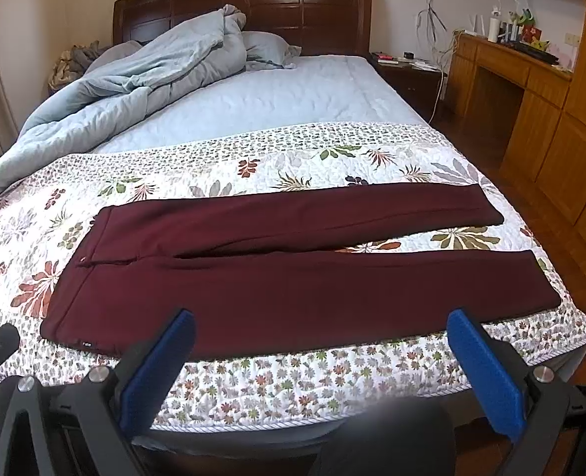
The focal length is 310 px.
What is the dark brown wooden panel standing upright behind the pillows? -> The headboard of the bed
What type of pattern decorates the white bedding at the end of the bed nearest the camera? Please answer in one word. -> Floral
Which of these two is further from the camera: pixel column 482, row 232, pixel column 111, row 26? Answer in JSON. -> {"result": "pixel column 111, row 26"}
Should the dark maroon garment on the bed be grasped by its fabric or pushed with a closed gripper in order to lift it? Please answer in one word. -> Grasped
